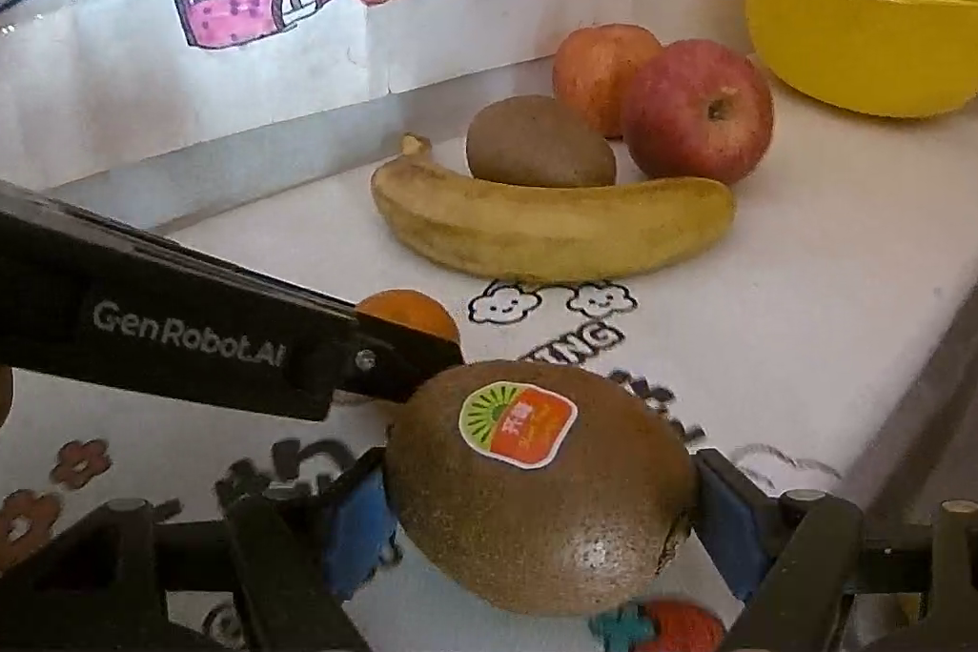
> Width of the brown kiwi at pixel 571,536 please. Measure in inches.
approximately 2.1 inches
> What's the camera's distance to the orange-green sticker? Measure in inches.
approximately 4.7 inches
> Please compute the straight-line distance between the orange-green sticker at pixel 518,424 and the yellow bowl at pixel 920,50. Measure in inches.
approximately 14.0 inches
